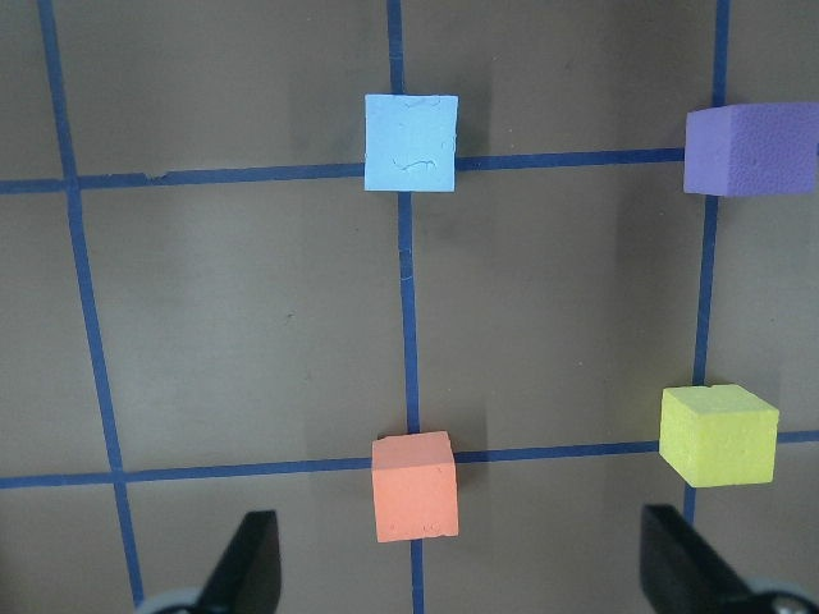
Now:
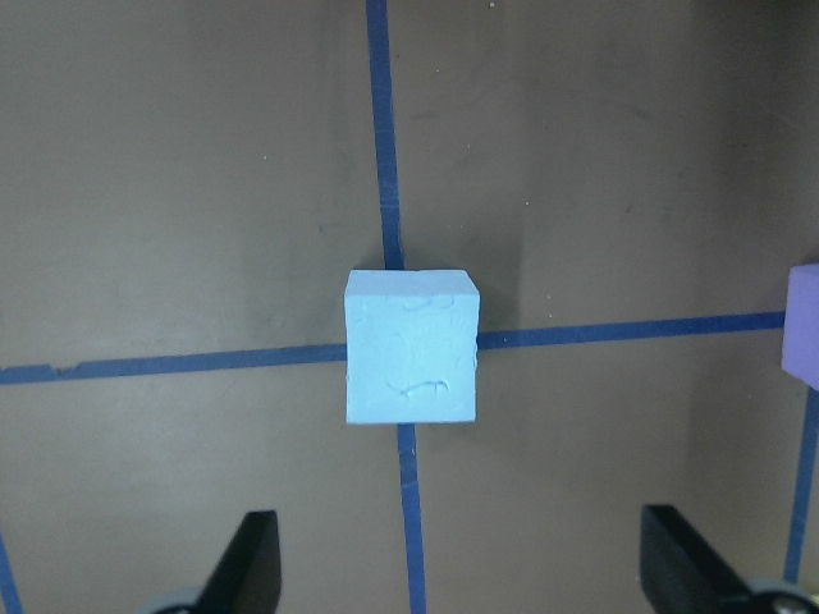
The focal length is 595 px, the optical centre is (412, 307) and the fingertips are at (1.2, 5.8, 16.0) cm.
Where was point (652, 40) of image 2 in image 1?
out of view
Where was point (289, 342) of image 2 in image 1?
[321, 160]
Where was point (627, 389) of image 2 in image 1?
[569, 205]
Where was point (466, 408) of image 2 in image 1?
[448, 181]
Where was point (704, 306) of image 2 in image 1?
[624, 142]
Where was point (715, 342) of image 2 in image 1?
[634, 170]
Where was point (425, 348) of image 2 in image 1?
[420, 134]
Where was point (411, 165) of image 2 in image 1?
[412, 27]
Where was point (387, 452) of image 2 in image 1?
[390, 251]
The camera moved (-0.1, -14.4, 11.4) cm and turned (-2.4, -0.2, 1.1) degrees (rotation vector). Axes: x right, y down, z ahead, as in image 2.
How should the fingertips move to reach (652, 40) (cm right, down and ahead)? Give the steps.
In image 1: out of view, so can't triangulate
Depth by eye ~ 28.8 cm
Right of the camera = (x - centre x) * depth / focal length = (652 - 412) * 28.8 / 595 = 11.6 cm
Down from the camera = (y - centre y) * depth / focal length = (40 - 307) * 28.8 / 595 = -12.9 cm
Offset = (right, down, depth) - fingertips = (11.6, -12.9, 28.8) - (1.2, 5.8, 16.0) = (10.4, -18.7, 12.8) cm
Would the fingertips close on that exact spot? no
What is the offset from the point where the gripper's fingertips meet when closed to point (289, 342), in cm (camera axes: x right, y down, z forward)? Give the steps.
In image 1: (321, 160)
Lens distortion: small
Without the rotation = (321, 160) rotated by (2.4, 0.2, -1.1) degrees = (319, 135)
Parallax in y = 135 - 342 = -207 px
Pixels from centre = 135 - 307 = -172 px
Depth = (focal length * move down - pixels from centre * move ahead) / parallax = (595 * (-14.4) - (-172) * 11.4) / (-207) = (-8568 - (-1960.8)) / (-207) = -6607.2 / (-207) = 31.9 cm
Right of the camera = (x - centre x) * depth / focal length = (289 - 412) * 31.9 / 595 = -6.6 cm
Down from the camera = (y - centre y) * depth / focal length = (342 - 307) * 31.9 / 595 = 1.9 cm
Offset = (right, down, depth) - fingertips = (-6.6, 1.9, 31.9) - (1.2, 5.8, 16.0) = (-7.8, -3.9, 15.9) cm
Would the fingertips close on that exact spot? no
